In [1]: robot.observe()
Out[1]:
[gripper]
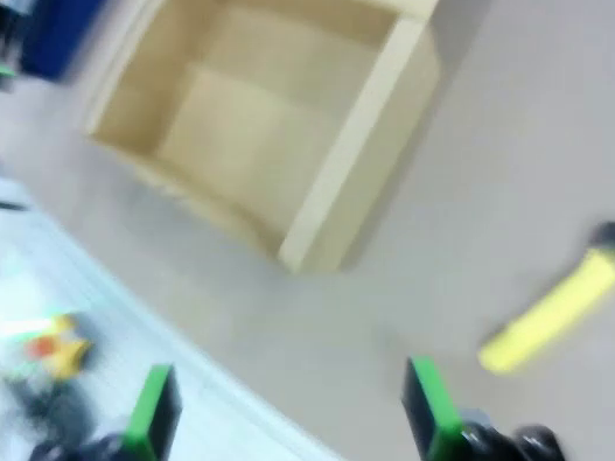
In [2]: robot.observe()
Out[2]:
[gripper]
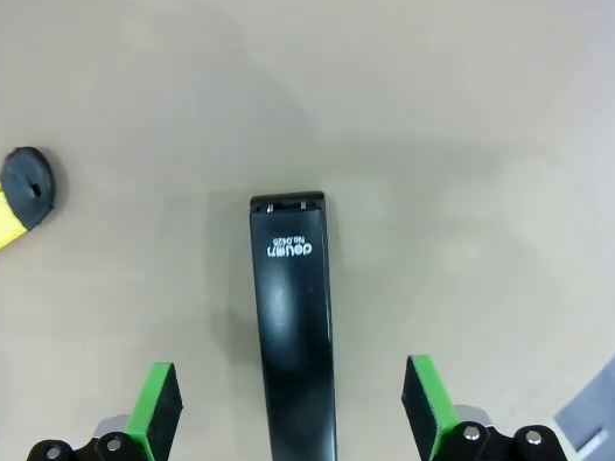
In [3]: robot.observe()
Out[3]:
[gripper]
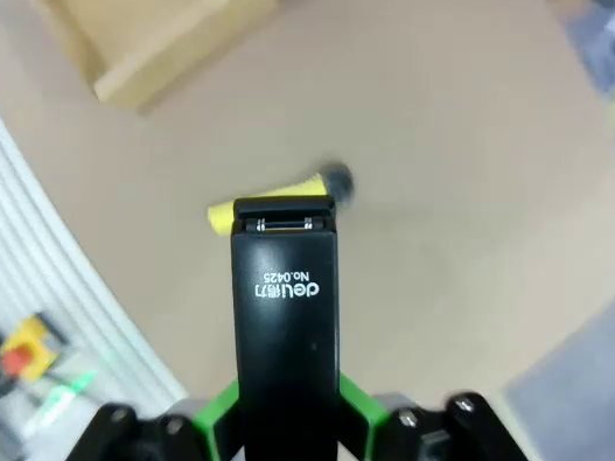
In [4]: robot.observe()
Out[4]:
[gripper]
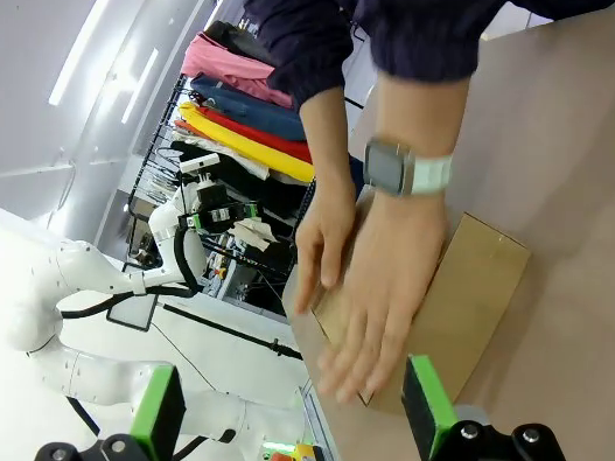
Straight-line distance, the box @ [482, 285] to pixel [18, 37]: 2744 mm.
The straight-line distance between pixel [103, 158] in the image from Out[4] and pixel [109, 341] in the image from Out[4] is 4400 mm.
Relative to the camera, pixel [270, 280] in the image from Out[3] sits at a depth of 113 mm.
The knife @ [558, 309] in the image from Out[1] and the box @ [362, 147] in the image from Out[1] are 181 mm apart.
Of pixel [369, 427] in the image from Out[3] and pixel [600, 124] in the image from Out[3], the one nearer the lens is pixel [369, 427] in the image from Out[3].
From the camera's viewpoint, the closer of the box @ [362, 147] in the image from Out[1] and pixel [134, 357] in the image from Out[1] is the box @ [362, 147] in the image from Out[1].
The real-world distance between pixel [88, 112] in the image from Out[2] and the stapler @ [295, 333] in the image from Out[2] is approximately 137 mm.
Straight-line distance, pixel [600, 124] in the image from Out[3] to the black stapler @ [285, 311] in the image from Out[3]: 486 mm.
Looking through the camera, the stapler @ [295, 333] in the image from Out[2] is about 154 mm away.
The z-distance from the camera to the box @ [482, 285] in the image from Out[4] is 331 mm.
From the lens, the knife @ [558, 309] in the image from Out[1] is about 262 mm away.
